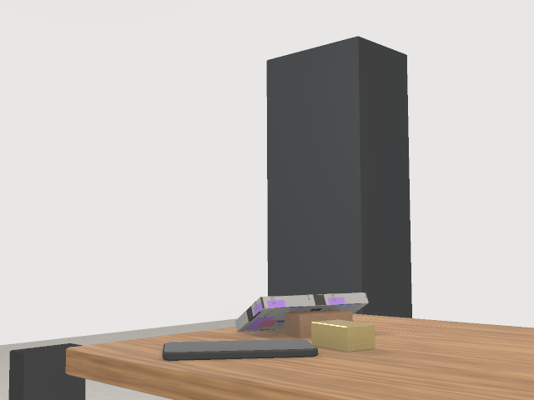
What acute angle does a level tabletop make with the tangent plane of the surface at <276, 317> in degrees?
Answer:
26
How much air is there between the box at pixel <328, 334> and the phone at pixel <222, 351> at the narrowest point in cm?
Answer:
1
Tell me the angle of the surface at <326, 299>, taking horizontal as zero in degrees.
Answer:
64
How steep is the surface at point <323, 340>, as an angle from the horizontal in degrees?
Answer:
90
